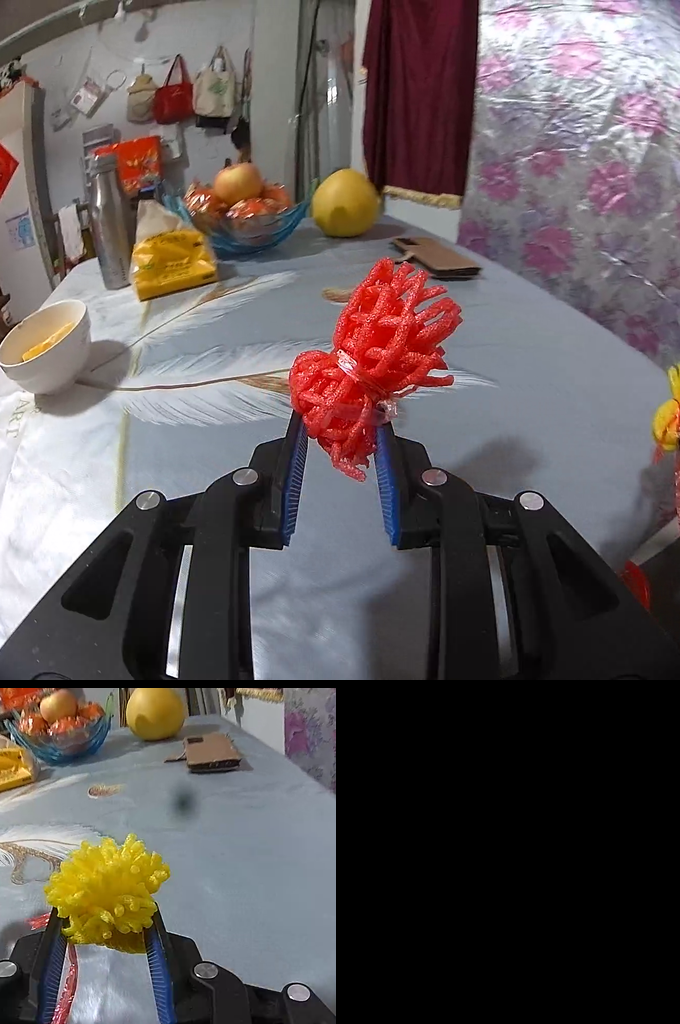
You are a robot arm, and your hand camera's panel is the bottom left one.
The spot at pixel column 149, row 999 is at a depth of 19.3cm.
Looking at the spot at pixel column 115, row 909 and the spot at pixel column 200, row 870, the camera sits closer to the spot at pixel column 115, row 909.
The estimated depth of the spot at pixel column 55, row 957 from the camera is 9.2cm.
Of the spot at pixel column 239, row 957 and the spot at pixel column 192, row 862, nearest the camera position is the spot at pixel column 239, row 957.
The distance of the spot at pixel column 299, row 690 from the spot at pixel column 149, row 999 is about 68.4cm.
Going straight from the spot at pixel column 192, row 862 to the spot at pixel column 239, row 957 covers 11.8cm.
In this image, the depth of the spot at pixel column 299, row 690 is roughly 58.8cm.
